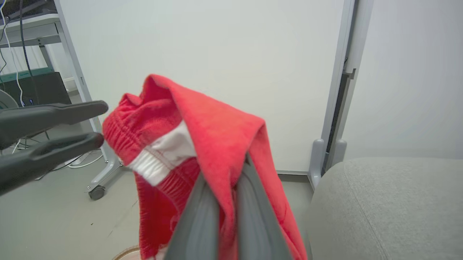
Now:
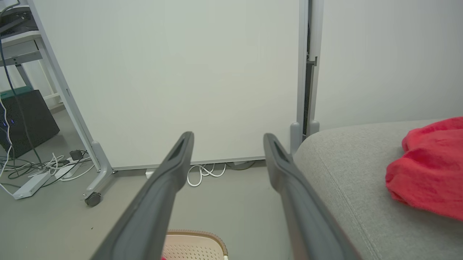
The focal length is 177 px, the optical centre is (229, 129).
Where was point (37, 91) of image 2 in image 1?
[58, 73]
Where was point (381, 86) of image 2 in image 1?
[424, 110]
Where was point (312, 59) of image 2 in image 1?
[349, 71]
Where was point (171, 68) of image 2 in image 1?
[190, 66]
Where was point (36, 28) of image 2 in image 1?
[56, 11]
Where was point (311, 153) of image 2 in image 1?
[344, 187]
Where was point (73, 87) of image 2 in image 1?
[87, 76]
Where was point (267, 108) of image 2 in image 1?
[289, 120]
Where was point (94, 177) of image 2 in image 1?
[101, 168]
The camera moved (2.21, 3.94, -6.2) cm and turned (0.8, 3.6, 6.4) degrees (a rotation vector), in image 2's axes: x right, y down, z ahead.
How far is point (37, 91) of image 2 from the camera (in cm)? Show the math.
Match in image 1: (58, 73)
Lens distortion: too large to triangulate
Depth ~ 164.4 cm
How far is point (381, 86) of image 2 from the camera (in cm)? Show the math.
Match in image 1: (424, 110)
Lens distortion: too large to triangulate
Depth ~ 67.3 cm
